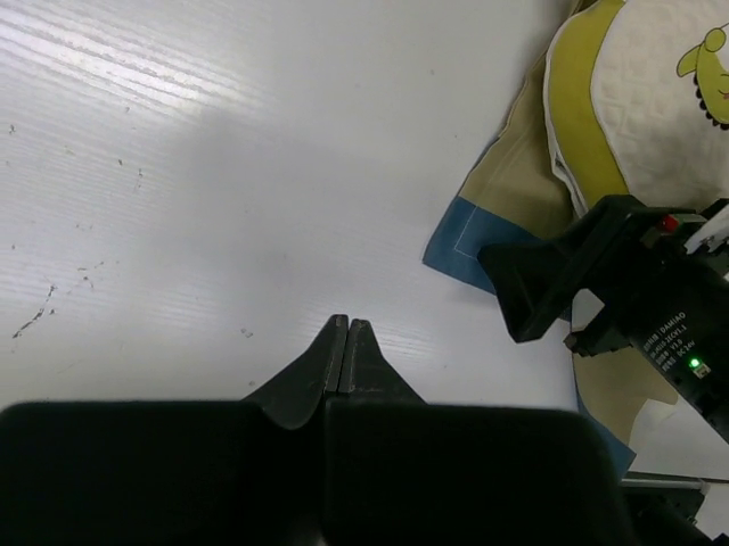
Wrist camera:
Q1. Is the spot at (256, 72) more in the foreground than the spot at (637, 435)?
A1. Yes.

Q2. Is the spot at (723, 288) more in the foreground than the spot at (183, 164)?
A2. Yes.

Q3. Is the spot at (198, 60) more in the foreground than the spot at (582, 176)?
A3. Yes.

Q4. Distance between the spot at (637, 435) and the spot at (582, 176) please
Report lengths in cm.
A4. 34.3 cm.

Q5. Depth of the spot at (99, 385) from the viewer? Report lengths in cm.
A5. 28.4 cm.

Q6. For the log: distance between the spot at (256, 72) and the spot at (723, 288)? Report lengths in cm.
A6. 27.0 cm.

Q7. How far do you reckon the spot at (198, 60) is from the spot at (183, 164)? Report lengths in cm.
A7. 5.8 cm.

